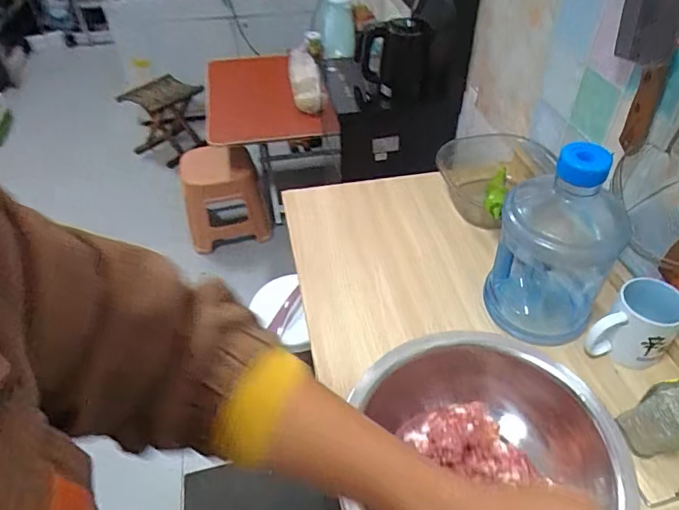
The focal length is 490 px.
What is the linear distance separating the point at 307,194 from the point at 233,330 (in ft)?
2.122

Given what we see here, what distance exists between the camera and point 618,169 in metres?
0.663

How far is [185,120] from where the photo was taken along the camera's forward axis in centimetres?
238.3

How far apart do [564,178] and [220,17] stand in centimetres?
217.4

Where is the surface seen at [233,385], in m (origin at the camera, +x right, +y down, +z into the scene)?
(-0.060, 0.075, 0.283)

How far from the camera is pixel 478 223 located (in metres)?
0.848

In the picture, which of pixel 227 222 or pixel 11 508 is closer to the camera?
pixel 11 508

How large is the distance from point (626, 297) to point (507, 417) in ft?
0.847

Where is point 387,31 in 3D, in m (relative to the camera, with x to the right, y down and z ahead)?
(0.123, -0.566, 1.234)

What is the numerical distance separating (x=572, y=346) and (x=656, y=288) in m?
0.132

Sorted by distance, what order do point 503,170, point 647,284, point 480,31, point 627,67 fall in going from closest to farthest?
point 647,284
point 627,67
point 503,170
point 480,31

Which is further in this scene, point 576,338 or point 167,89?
point 167,89

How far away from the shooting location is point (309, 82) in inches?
64.55

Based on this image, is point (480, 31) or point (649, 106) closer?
point (649, 106)

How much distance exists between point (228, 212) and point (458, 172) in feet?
3.685

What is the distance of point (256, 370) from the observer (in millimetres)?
289

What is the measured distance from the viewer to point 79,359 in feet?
0.817

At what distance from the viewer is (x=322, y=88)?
1575 mm

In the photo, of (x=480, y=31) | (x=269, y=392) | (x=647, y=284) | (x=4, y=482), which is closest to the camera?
(x=4, y=482)

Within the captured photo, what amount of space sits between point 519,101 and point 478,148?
390 millimetres

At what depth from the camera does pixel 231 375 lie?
0.940 ft

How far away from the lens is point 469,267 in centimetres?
78.0

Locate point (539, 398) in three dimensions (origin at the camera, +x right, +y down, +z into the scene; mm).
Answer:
(243, 175, 578)
